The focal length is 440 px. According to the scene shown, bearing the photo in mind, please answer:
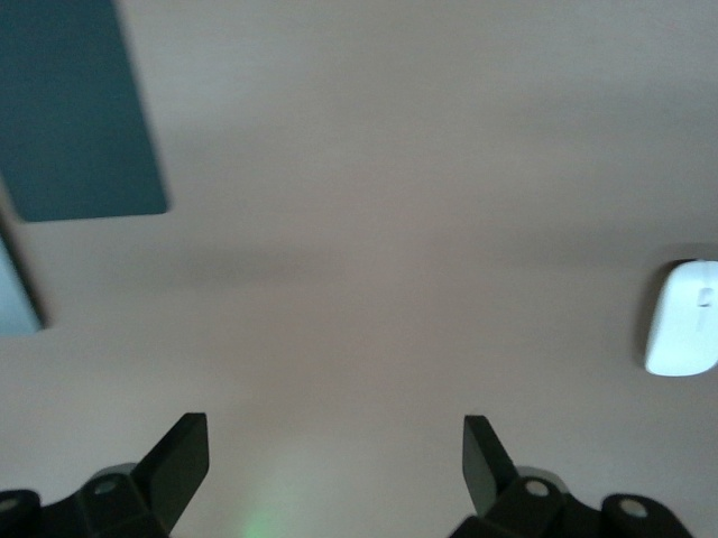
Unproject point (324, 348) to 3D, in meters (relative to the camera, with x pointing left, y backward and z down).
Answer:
(0.038, -0.436, 0.074)

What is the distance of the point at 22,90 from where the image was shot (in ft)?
1.194

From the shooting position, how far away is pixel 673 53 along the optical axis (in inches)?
11.96

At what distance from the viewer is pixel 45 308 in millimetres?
457

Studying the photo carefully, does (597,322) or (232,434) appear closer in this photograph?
(597,322)

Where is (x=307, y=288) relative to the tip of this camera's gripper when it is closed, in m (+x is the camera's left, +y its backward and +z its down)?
(0.041, -0.247, -0.048)

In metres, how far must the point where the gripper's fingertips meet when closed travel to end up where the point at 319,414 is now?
0.322

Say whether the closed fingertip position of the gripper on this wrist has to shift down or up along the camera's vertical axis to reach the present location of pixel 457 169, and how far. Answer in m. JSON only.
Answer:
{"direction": "up", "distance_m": 0.147}

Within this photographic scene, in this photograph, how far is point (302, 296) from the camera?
0.416 metres

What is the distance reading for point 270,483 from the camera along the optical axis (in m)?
0.523

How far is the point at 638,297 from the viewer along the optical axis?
0.377m

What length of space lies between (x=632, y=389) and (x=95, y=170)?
0.539 metres

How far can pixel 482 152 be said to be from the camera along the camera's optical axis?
345 millimetres

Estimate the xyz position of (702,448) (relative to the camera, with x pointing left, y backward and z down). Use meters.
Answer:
(-0.340, -0.432, 0.175)

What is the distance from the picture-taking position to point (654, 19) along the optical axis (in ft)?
0.976

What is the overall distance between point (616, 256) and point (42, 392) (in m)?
0.629

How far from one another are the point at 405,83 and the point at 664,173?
8.38 inches

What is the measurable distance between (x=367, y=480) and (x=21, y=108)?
1.649 ft

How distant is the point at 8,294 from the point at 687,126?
630 mm

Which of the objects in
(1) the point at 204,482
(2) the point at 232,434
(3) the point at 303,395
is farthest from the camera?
(1) the point at 204,482

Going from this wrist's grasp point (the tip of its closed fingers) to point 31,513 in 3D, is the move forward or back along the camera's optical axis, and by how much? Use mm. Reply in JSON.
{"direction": "back", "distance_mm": 68}

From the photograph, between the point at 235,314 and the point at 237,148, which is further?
the point at 235,314

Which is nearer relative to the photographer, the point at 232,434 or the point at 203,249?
the point at 203,249

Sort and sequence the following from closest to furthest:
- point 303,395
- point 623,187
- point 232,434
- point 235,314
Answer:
point 623,187 → point 235,314 → point 303,395 → point 232,434

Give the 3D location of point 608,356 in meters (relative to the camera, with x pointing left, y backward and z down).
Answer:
(-0.230, -0.403, 0.078)

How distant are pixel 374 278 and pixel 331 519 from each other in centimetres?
33.4

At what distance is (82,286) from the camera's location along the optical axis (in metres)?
0.440
